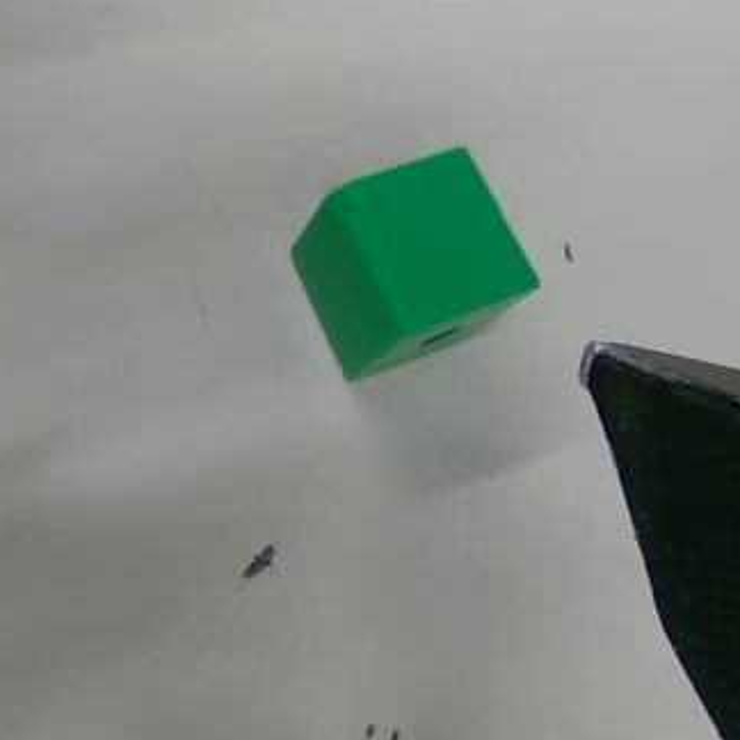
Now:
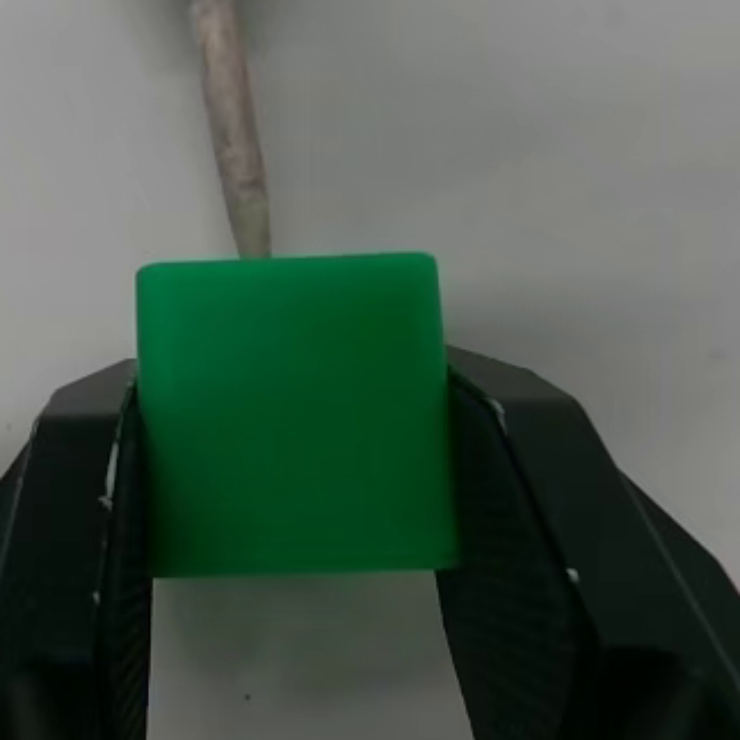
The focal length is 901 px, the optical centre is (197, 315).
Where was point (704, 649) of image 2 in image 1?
on the gripper
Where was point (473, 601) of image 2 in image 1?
on the gripper
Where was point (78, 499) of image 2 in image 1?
on the gripper
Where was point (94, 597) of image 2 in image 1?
on the gripper
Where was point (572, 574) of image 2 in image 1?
on the gripper
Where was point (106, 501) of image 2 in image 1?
on the gripper
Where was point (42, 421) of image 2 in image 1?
on the gripper
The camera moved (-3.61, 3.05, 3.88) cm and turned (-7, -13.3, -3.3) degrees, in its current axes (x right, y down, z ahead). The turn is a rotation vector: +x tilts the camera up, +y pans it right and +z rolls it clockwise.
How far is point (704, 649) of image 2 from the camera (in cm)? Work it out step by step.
In image 1: it moves with the camera, so can't triangulate
Estimated depth ~ 5.9 cm
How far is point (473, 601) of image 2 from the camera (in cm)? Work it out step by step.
In image 1: it moves with the camera, so can't triangulate
Estimated depth ~ 7.8 cm
